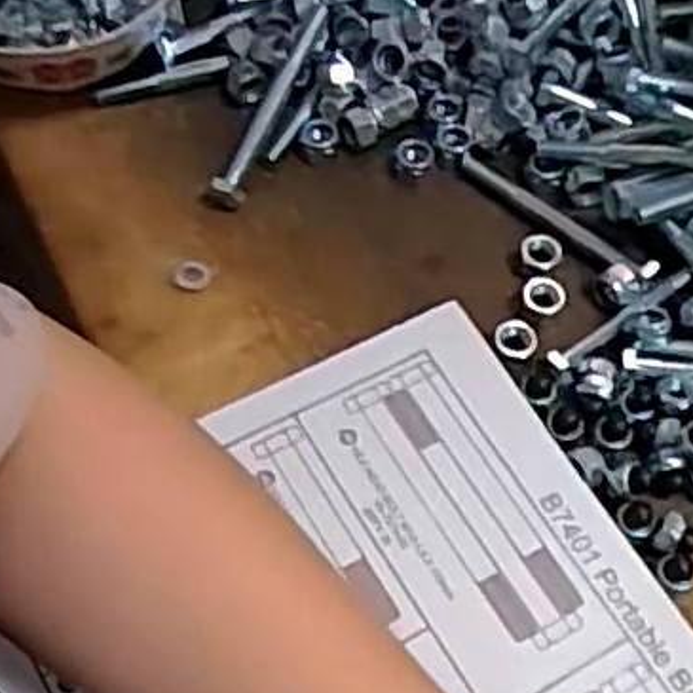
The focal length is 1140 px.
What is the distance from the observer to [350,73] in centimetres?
54.8

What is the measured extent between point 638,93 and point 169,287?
0.747 ft

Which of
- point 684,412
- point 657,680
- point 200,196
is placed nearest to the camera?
point 657,680

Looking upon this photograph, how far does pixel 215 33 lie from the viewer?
0.559 meters

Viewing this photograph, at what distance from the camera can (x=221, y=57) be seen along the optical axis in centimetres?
56.1

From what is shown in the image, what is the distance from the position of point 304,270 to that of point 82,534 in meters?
0.225

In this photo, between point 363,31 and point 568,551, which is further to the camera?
point 363,31

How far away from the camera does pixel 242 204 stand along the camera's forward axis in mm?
521

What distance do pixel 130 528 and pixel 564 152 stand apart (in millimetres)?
308

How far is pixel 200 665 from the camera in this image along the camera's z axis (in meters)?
0.301

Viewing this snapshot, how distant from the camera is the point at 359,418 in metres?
0.448

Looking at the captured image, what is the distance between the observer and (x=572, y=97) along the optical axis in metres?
0.539

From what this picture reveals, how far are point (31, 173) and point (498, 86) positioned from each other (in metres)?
0.216

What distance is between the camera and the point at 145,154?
545 millimetres

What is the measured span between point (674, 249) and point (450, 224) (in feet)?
0.328

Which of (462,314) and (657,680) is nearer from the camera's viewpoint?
(657,680)

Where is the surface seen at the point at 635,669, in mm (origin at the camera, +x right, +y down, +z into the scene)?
(105, 117, 398)

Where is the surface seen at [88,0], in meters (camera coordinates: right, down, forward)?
(-0.117, -0.156, 0.551)

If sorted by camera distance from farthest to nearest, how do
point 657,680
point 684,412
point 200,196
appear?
point 200,196, point 684,412, point 657,680

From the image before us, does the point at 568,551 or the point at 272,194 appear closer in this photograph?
the point at 568,551

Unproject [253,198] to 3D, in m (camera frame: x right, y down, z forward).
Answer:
(-0.041, -0.065, 0.528)

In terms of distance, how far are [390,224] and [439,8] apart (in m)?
0.110

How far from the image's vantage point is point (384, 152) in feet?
1.767
